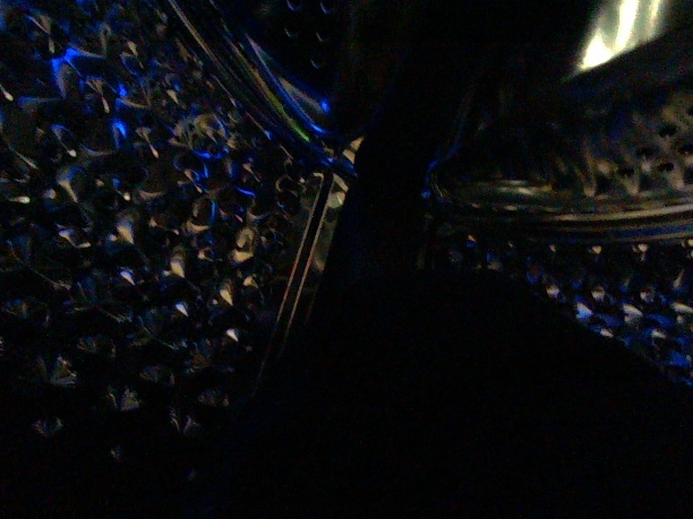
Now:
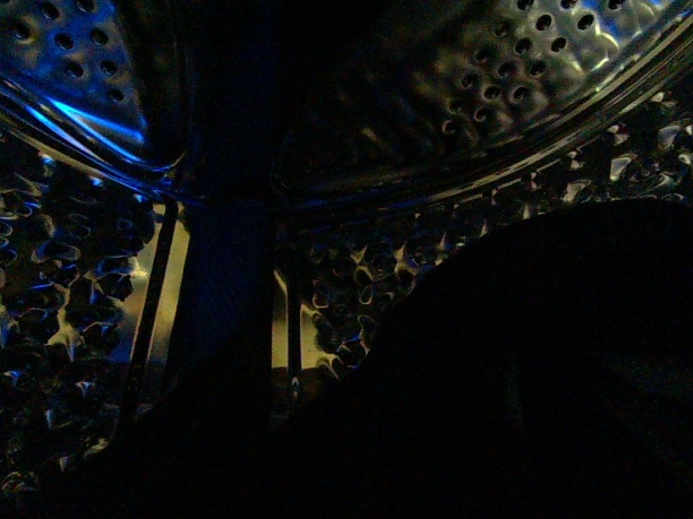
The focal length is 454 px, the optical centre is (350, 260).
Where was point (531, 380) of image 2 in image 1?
on the gripper
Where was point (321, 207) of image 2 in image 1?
[464, 212]
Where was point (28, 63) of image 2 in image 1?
[254, 16]
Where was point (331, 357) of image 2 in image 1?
hidden
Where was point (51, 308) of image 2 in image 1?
[224, 247]
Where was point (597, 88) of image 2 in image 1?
out of view
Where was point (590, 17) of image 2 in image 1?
out of view
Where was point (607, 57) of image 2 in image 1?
out of view
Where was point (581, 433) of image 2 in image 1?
on the gripper
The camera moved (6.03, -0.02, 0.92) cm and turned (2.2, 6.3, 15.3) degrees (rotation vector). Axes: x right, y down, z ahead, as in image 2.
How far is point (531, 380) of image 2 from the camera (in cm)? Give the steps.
Match in image 1: it moves with the camera, so can't triangulate
Depth ~ 9.3 cm
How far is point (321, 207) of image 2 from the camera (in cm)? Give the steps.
Match in image 1: (464, 212)
Lens distortion: small
Without the rotation = (464, 212) rotated by (-2.2, -6.3, -15.3) degrees = (398, 209)
Disparity in x = 398 - 321 = 77 px
Pixels from centre = 398 - 350 = 48 px
Depth = (focal length * move right - pixels from centre * move ahead) / disparity = (454 * 6.03 - 48 * 0.92) / 77 = (2737.62 - 44.16) / 77 = 2693.46 / 77 = 35.0 cm
